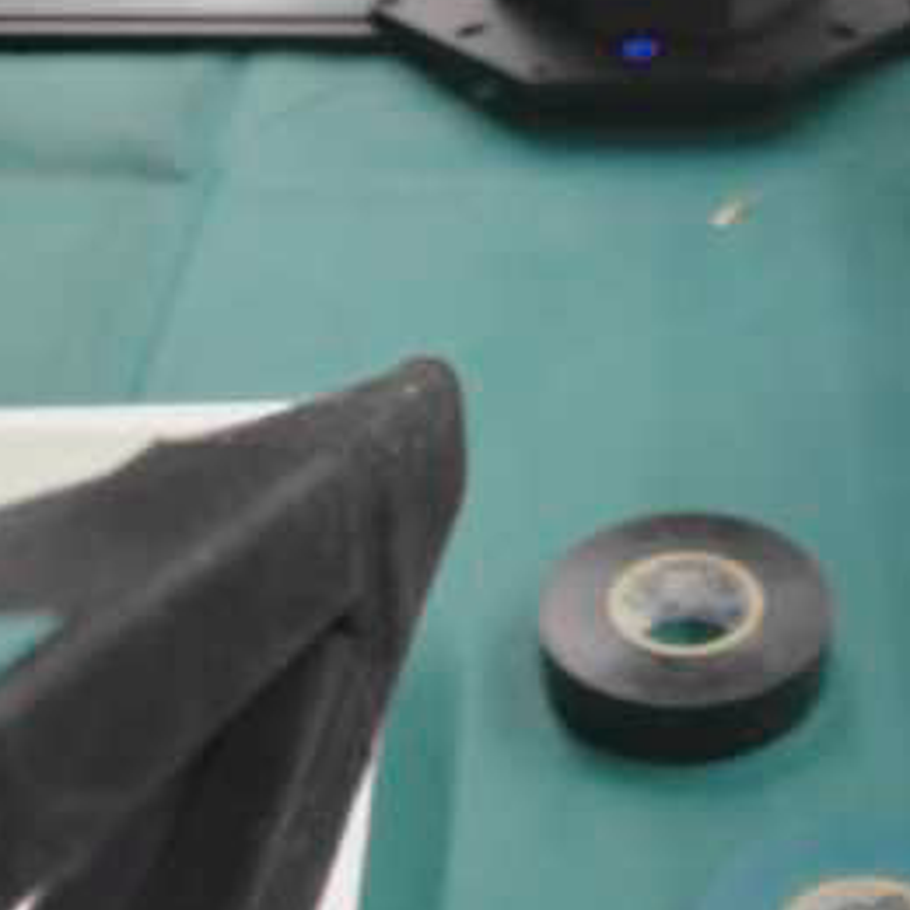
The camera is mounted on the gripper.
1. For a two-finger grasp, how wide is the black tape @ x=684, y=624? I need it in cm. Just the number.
6.7
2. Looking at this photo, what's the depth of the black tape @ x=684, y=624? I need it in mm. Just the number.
551
